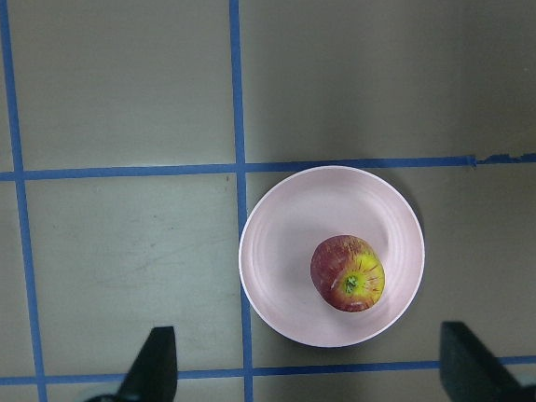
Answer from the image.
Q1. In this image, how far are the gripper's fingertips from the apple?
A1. 25.8 centimeters

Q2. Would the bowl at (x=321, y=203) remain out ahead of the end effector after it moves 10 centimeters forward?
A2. yes

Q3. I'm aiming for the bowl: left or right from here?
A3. right

